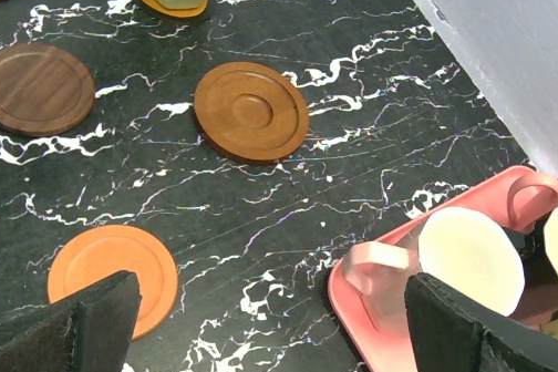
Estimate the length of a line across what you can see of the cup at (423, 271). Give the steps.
True span ≈ 11.7 cm
Endpoints: (355, 286), (516, 253)
Span in the image = √((516 - 355)² + (286 - 253)²) = 164 px
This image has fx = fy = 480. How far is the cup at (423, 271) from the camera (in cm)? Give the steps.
Distance = focal length · true span / span in the image = 480 · 11.7 / 164 = 34.2 cm
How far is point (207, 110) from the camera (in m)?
0.432
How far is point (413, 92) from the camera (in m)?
0.542
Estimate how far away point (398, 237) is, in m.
0.448
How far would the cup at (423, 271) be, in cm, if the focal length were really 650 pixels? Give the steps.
Distance = focal length · true span / span in the image = 650 · 11.7 / 164 = 46.4 cm
